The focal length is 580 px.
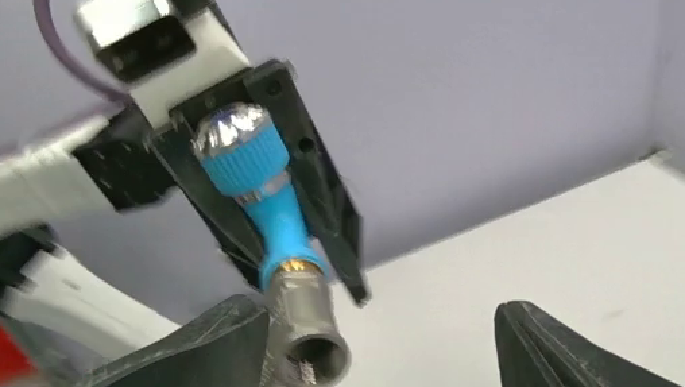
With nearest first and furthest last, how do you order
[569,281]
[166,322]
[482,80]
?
[166,322]
[569,281]
[482,80]

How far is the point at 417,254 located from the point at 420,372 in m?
0.232

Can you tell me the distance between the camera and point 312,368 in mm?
188

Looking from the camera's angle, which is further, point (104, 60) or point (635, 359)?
point (635, 359)

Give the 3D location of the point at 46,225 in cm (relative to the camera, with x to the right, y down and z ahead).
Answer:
(-28.4, 3.2, 58.1)

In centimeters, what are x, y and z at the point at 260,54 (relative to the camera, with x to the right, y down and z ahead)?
(-10.1, -17.4, 76.2)

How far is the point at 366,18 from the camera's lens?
0.775 m

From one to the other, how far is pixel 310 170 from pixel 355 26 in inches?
20.64

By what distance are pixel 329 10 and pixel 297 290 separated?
611 mm

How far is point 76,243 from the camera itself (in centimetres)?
81.3

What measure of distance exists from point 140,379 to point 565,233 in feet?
2.735

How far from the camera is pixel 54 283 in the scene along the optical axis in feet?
1.823

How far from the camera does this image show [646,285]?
2.345ft

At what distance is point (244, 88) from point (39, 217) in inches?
11.03

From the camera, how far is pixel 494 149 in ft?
3.028

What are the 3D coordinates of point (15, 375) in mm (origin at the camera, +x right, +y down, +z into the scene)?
(-486, 273, 883)

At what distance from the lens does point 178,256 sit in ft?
2.824

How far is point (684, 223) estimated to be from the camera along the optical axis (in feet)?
2.588

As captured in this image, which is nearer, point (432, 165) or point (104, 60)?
point (104, 60)

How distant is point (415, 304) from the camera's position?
807 millimetres

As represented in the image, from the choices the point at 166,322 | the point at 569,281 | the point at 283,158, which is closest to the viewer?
the point at 283,158

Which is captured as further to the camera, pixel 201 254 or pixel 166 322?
pixel 201 254
